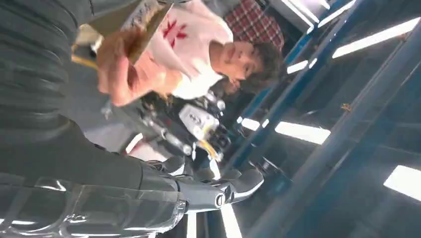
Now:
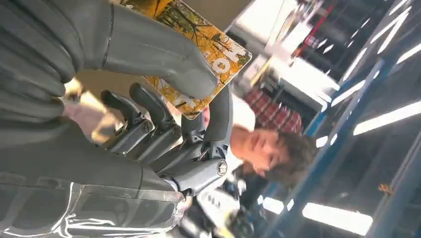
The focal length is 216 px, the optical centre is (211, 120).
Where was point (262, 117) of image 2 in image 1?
[244, 37]
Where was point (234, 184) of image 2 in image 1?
[214, 104]
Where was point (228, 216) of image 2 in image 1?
[208, 131]
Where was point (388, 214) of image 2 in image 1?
[343, 127]
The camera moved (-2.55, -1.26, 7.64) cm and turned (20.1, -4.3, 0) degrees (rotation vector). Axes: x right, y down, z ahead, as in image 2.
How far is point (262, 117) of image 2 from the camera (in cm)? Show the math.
Same point in image 1: (244, 37)
Lens distortion: small
With the camera's turn undone = (244, 37) rotated by (-20.1, 4.3, 0) degrees = (258, 116)
Shift in x = 258 - 262 = -4 px, too small to triangulate
Depth: about 200.5 cm
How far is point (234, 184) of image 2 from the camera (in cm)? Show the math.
Same point in image 1: (214, 104)
Lens distortion: small
With the camera's turn undone = (214, 104) rotated by (-20.1, 4.3, 0) degrees = (231, 182)
Shift in x = 231 - 234 = -3 px, too small to triangulate
Depth: about 203.2 cm
